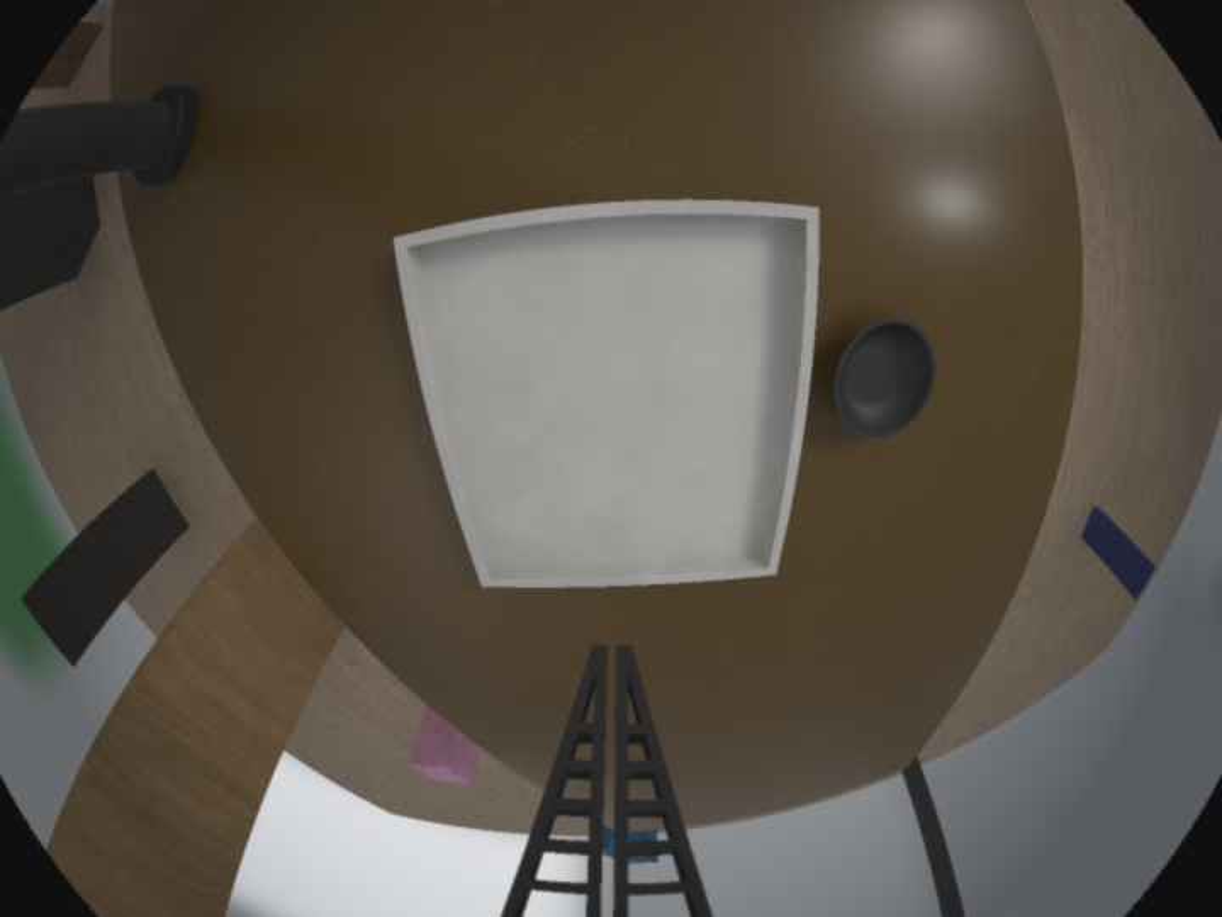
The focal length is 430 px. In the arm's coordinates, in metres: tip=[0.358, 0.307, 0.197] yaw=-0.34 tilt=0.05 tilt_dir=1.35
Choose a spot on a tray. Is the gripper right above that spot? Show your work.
Tray: pixel (618, 384)
Where the gripper would land: (616, 412)
Offset right in the picture ≈ 0.001 m
Offset up in the picture ≈ 0.018 m
Picture right, in the arm's axes = (cos(yaw), sin(yaw)) = (cos(-0.34), sin(-0.34)) = (0.943, -0.333)
Picture up, in the arm's axes = (-sin(yaw), cos(yaw)) = (0.333, 0.943)
Move = offset right × picture right + offset up × picture up = 0.001 × (0.943, -0.333) + 0.018 × (0.333, 0.943) = (0.007, 0.017) m
New position = tip + move = (0.358, 0.307) + (0.007, 0.017) = (0.365, 0.324) m
Length of the move = √(0.007² + 0.017²) = 0.018 m
Lined up (within 0.02 m)? 0.018 < 0.02, so yes
